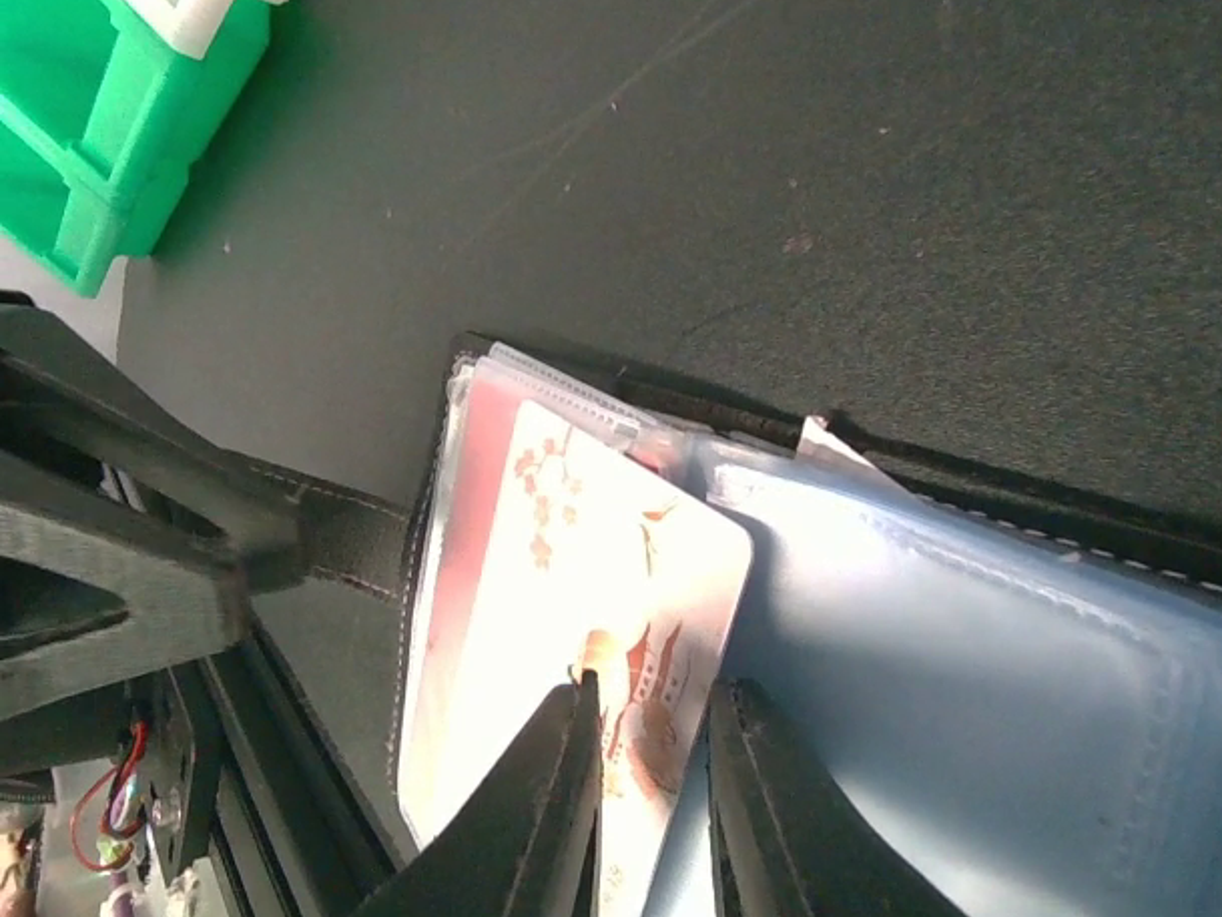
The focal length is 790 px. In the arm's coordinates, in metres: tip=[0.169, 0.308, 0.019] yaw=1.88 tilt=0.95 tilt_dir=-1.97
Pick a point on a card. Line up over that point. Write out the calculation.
Card: pixel (613, 576)
Where the gripper would land: (675, 719)
Offset right in the picture: about -0.011 m
Offset up in the picture: about 0.017 m
Picture right, in the arm's axes = (cos(yaw), sin(yaw)) = (cos(1.88), sin(1.88)) = (-0.304, 0.953)
Picture up, in the arm's axes = (-sin(yaw), cos(yaw)) = (-0.953, -0.304)
Move = offset right * picture right + offset up * picture up = -0.011 * (-0.304, 0.953) + 0.017 * (-0.953, -0.304) = (-0.013, -0.016) m
Goal = tip + move = (0.169, 0.308) + (-0.013, -0.016) = (0.156, 0.292) m
Length of the move = sqrt((-0.013)^2 + (-0.016)^2) = 0.021 m
Lined up to begin with (within 0.02 m)? 0.021 >= 0.02, so no
